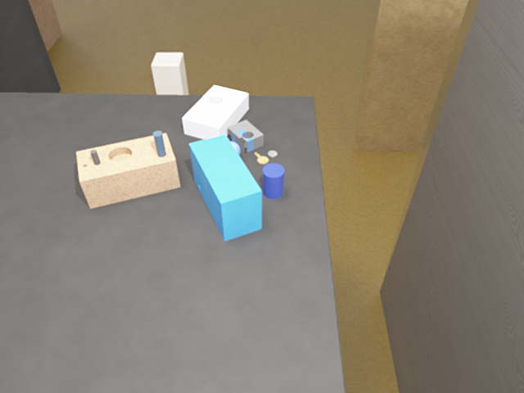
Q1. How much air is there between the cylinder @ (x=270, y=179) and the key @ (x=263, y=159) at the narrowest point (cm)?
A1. 6.7

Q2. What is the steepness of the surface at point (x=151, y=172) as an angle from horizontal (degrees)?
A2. 90

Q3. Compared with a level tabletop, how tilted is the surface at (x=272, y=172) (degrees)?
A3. 1

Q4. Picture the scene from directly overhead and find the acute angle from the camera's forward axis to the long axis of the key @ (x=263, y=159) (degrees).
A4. 52

